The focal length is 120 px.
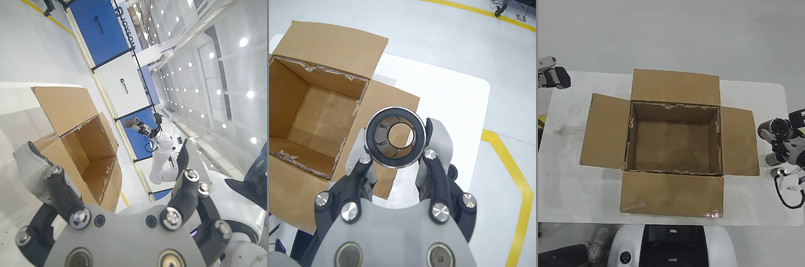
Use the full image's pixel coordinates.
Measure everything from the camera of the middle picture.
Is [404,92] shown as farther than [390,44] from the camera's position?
No

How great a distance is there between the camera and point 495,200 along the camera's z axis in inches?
34.89

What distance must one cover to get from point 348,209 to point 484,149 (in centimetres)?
112.2

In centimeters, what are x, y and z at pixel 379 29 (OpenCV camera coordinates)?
(-23.9, -104.8, 112.9)

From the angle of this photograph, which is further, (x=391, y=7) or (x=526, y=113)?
(x=391, y=7)

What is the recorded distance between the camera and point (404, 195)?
1.247 feet

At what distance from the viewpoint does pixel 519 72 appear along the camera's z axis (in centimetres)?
107.7

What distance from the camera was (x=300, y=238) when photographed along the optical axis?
56.5 centimetres

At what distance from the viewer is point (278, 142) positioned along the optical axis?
33.0 cm

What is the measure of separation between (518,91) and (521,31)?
2.793ft

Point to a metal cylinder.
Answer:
(394, 137)

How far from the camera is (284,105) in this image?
1.195ft

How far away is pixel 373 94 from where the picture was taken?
260 millimetres

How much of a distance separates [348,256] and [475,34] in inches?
67.75

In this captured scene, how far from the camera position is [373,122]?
3.83 inches

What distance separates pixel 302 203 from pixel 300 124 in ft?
0.968

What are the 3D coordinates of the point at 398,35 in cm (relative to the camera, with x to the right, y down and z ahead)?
(-3.9, -97.6, 112.2)

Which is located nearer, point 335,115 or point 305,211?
point 305,211

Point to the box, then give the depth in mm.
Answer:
(301, 109), 419 mm
